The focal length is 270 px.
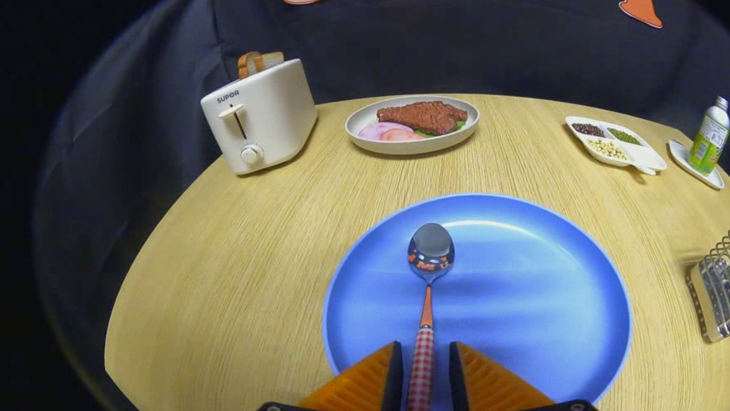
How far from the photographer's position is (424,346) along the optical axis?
5.04 inches

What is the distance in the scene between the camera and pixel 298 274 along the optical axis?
0.732ft

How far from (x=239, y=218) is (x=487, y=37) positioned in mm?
635

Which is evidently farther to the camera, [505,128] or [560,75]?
[560,75]

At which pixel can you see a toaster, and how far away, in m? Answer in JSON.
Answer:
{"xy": [260, 117], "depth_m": 0.341}

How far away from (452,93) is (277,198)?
0.51 meters

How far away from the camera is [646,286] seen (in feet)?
0.40

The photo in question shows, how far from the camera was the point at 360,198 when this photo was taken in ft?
0.95

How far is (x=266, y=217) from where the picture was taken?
0.30 m

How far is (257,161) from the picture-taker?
38.1cm

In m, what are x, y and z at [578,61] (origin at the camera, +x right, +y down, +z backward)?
(0.461, -0.429, -0.402)

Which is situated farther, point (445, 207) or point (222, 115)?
point (222, 115)

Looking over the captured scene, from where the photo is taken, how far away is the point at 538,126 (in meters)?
0.36

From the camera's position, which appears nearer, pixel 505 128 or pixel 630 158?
pixel 630 158

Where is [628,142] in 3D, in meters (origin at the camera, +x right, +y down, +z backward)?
(0.393, -0.137, -0.262)

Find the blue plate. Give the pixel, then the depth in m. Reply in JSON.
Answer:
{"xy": [543, 317], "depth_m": 0.136}

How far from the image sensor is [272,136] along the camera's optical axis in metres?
0.36

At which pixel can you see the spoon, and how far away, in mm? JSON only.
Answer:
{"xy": [426, 317], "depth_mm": 152}

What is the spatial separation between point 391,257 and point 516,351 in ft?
0.40

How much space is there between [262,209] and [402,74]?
0.52m
